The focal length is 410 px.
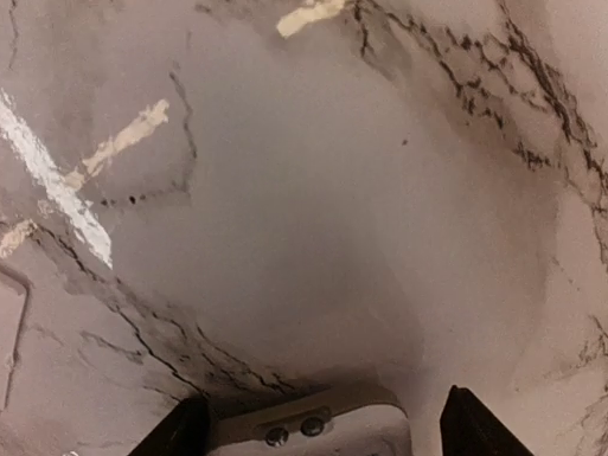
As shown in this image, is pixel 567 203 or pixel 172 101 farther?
pixel 567 203

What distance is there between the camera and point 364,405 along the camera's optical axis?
85mm

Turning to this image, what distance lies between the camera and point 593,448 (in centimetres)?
15.7

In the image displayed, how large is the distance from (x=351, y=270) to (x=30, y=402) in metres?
0.093

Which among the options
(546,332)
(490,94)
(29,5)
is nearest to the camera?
(29,5)

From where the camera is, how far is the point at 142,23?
2.46 inches

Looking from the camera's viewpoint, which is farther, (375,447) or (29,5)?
(375,447)

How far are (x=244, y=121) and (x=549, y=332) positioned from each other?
0.355ft

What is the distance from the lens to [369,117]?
0.076 m

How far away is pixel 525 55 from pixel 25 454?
17.6 centimetres

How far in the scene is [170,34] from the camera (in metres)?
0.064

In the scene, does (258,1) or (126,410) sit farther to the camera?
(126,410)

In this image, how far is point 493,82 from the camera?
7.7 centimetres

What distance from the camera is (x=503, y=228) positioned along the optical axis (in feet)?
0.298

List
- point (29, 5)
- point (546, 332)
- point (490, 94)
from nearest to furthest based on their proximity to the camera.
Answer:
1. point (29, 5)
2. point (490, 94)
3. point (546, 332)

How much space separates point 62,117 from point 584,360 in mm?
173

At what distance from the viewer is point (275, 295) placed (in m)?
0.087

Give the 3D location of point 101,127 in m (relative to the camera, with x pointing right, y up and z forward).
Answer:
(-0.038, 0.018, 0.068)

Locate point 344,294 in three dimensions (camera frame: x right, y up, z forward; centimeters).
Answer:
(0.9, -1.5, 8.9)

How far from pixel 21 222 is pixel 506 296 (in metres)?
0.118

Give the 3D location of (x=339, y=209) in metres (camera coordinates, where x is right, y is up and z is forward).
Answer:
(0.007, 0.004, 0.082)

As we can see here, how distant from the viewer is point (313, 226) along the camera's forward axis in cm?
8.2

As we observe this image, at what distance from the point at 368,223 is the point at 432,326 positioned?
0.114 ft
